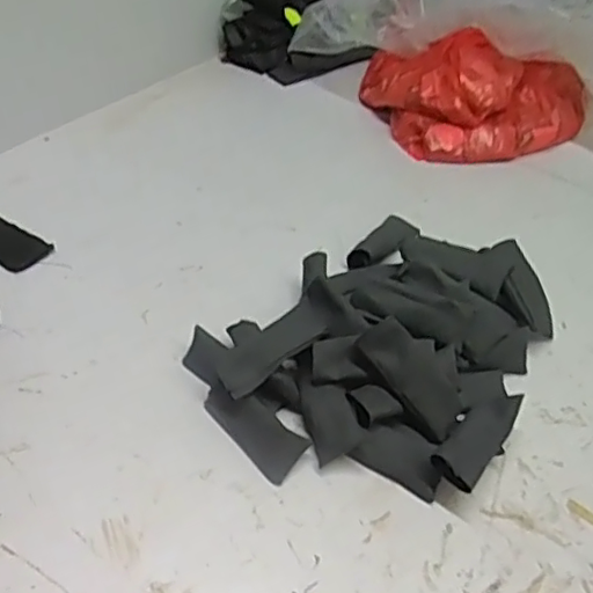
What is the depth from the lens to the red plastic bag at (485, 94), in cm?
89.4
